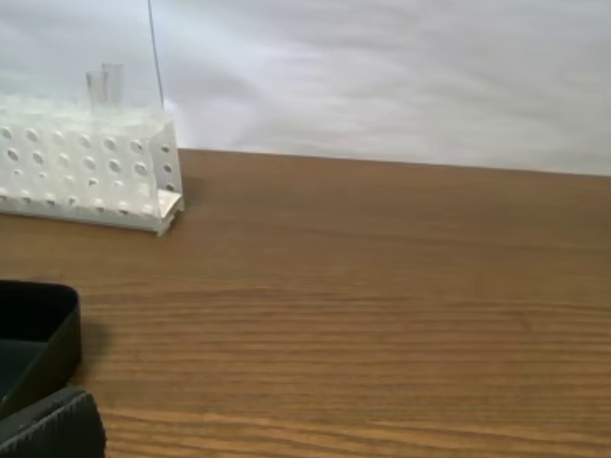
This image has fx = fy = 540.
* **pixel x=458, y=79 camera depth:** 0.583 meters
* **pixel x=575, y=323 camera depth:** 0.384 meters
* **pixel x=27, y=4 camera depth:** 0.593 meters
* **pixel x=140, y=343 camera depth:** 0.363 meters
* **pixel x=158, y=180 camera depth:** 0.484 meters
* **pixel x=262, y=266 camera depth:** 0.445 meters
